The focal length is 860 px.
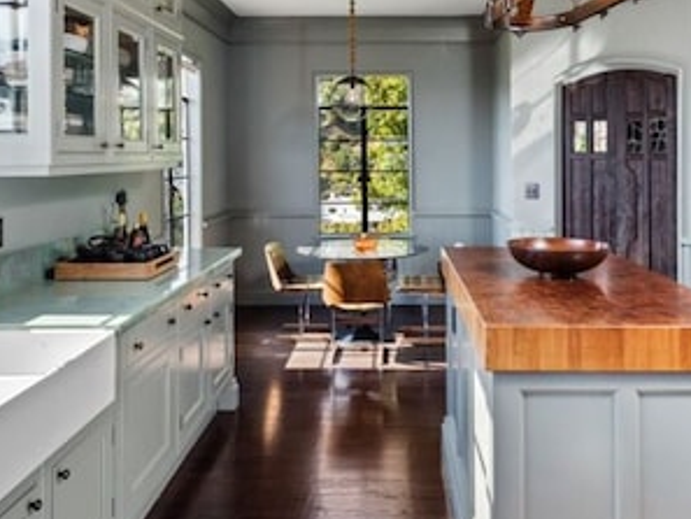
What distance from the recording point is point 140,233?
166 inches

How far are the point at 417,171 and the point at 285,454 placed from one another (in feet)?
15.4

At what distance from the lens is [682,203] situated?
570cm

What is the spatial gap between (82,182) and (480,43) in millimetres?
5181

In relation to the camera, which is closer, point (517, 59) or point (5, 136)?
point (5, 136)

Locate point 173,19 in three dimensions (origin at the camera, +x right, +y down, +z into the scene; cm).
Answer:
(-98, -137, 489)

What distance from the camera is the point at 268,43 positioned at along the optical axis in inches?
333

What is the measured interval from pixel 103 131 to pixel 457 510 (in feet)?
7.20

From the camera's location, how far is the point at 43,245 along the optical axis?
12.6 feet

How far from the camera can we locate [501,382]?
2315mm

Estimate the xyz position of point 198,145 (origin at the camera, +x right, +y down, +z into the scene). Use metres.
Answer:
(-1.24, -0.98, 7.33)

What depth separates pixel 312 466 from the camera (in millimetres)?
4167

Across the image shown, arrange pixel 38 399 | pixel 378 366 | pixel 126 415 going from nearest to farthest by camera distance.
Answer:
1. pixel 38 399
2. pixel 126 415
3. pixel 378 366

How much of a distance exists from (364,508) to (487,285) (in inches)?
48.6

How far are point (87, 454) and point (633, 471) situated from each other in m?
1.67

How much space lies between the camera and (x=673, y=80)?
5877mm

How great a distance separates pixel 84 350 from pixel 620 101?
15.9 feet

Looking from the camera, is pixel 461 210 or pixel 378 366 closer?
pixel 378 366

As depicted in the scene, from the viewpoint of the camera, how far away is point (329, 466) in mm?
4163

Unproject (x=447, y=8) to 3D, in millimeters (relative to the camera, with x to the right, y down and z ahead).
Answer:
(954, -2336, 7820)

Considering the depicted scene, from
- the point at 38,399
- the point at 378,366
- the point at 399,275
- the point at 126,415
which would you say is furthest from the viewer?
the point at 399,275

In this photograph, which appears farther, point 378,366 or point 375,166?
point 375,166

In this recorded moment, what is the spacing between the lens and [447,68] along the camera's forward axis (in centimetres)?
841
